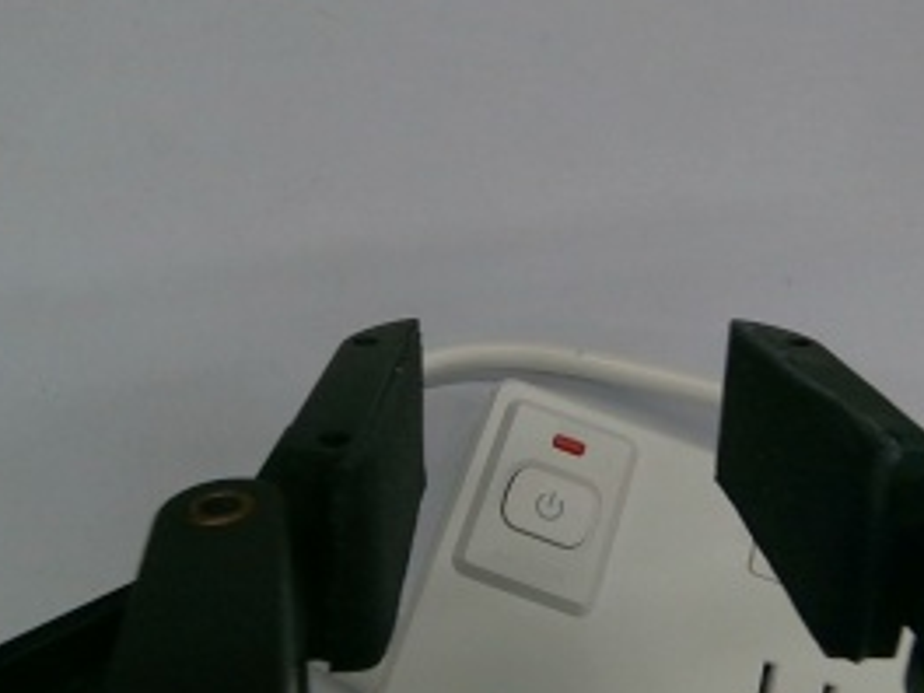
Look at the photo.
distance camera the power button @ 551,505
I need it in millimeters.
155 mm
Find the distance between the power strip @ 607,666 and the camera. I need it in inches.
5.8 in
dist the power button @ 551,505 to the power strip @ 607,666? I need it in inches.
1.3 in
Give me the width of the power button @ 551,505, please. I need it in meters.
0.018 m
